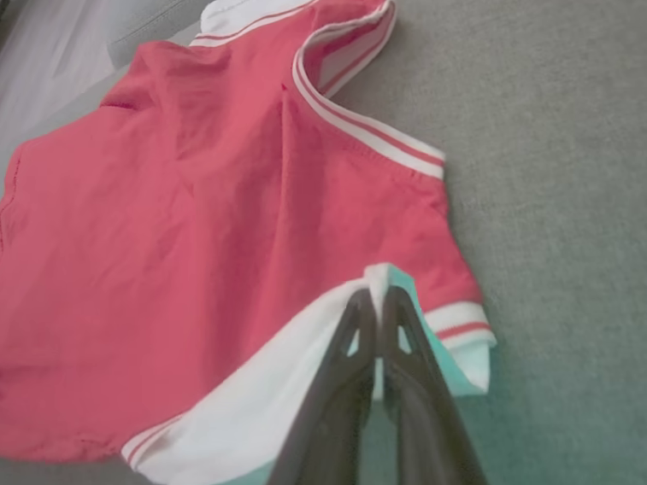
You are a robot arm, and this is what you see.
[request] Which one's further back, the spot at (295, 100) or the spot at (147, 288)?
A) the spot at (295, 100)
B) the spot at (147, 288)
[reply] B
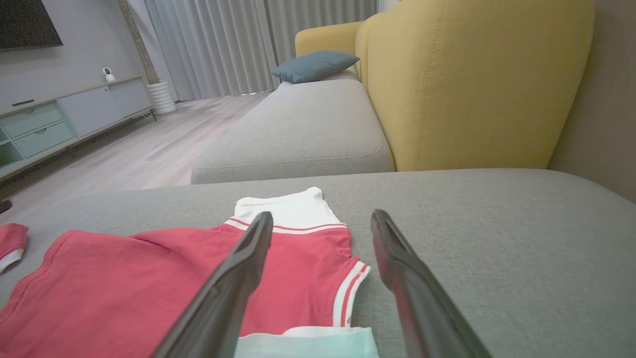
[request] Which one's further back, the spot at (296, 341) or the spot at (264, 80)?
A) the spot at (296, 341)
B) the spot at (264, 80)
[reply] B
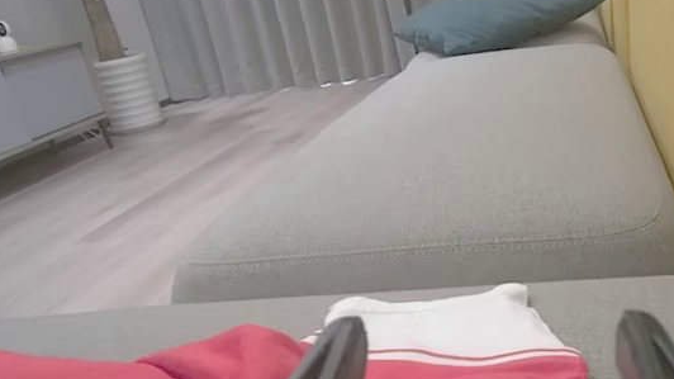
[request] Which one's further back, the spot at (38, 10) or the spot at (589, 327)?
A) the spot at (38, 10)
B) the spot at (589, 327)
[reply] A
